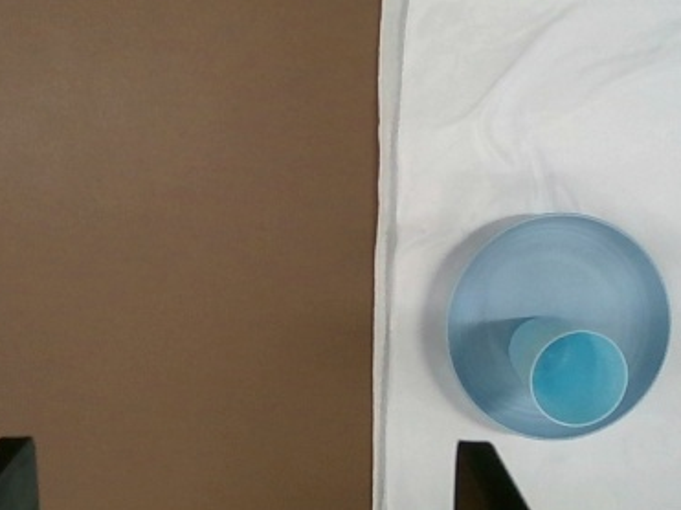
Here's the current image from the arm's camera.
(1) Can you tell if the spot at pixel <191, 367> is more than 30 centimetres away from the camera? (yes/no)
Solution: yes
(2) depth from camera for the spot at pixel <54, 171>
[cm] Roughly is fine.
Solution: 59 centimetres
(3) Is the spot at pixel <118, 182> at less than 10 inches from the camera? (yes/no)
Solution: no
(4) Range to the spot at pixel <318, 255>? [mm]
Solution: 625 millimetres
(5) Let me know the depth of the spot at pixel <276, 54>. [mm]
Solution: 601 millimetres
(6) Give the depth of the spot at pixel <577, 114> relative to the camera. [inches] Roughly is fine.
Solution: 25 inches
